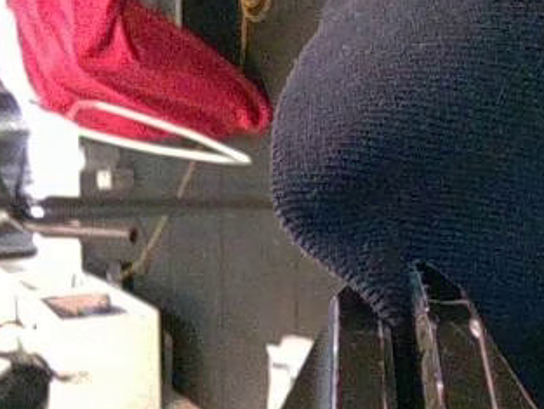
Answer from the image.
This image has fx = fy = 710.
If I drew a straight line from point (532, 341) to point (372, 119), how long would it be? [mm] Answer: roughly 45 mm
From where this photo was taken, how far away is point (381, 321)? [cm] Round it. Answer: That's 9 cm.
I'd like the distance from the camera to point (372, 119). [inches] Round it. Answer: Somewhere near 4 in.
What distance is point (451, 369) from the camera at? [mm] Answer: It's roughly 75 mm from the lens.
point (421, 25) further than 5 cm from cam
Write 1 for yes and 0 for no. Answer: 1
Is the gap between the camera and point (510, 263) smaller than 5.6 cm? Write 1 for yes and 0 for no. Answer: 0
